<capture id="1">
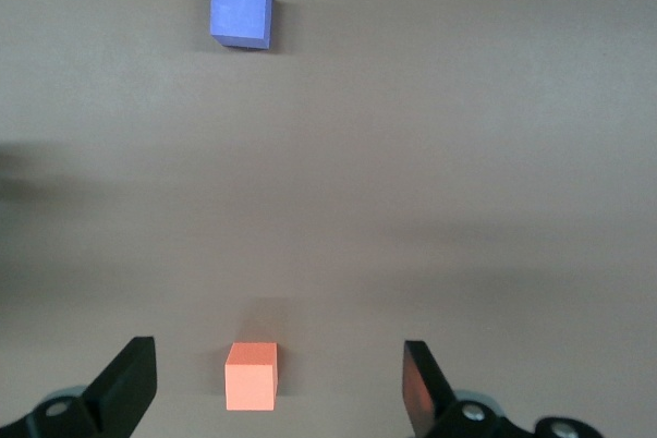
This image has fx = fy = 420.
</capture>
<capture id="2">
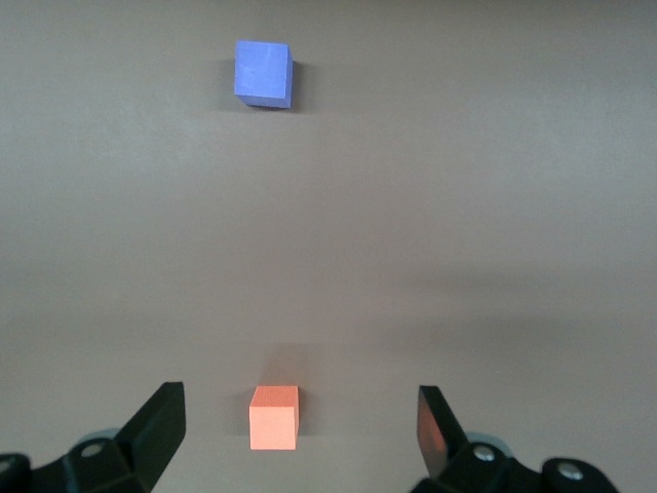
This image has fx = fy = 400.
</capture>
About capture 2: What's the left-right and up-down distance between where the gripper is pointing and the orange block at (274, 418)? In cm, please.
left by 6 centimetres and down by 21 centimetres

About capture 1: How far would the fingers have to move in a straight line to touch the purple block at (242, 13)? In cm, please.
40 centimetres

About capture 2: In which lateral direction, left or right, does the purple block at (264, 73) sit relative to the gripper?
left

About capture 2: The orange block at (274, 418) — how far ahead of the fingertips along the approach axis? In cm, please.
34 centimetres

